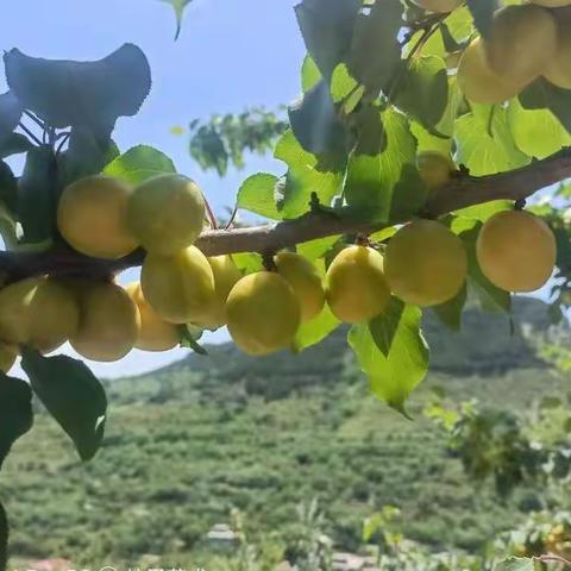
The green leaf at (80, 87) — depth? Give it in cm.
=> Approximately 75.3 centimetres.
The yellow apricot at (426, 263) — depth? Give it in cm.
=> Approximately 74.8 centimetres.
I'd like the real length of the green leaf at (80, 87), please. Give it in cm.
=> Approximately 6.7 centimetres.
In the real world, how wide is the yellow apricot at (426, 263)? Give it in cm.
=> Approximately 3.9 centimetres.
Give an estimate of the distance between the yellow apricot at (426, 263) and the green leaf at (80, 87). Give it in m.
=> Approximately 0.185 metres.
